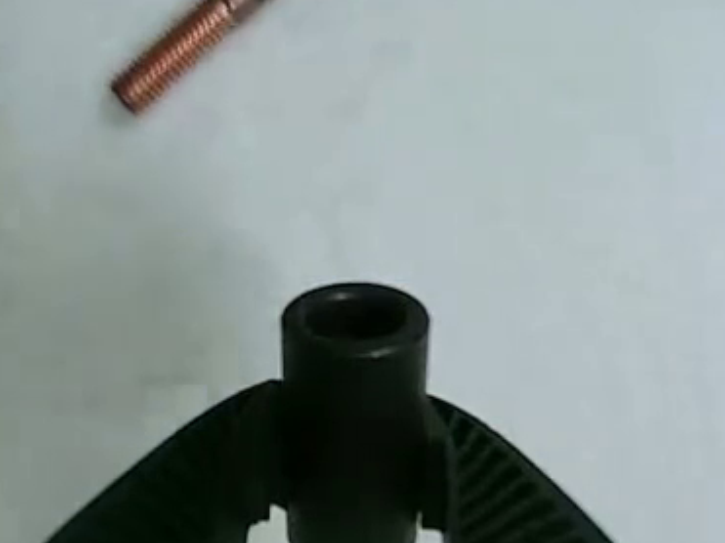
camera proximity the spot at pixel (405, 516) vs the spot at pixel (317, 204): The spot at pixel (405, 516)
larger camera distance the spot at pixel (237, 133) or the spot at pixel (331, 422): The spot at pixel (237, 133)
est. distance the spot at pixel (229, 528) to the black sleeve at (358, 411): 0.022 m
